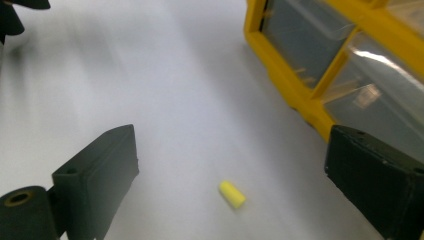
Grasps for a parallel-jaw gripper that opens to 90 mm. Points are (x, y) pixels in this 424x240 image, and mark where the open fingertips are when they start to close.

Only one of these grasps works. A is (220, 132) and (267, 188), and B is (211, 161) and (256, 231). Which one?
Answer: B

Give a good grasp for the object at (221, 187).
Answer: [[215, 206], [245, 183]]

